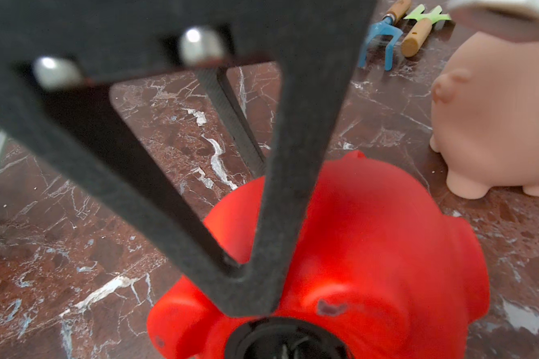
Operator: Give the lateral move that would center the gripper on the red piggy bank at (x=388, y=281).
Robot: Right 27 mm
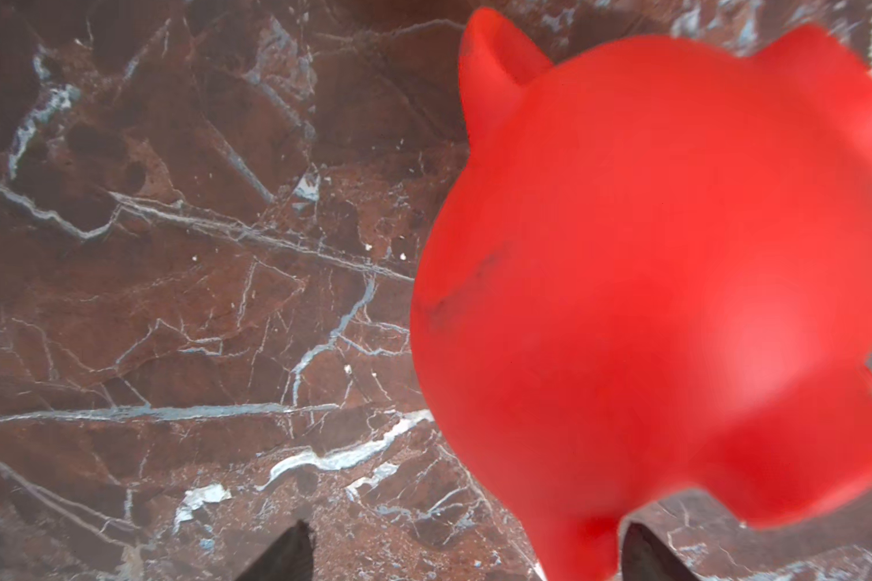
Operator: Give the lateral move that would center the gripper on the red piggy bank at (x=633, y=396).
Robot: Right 31 mm
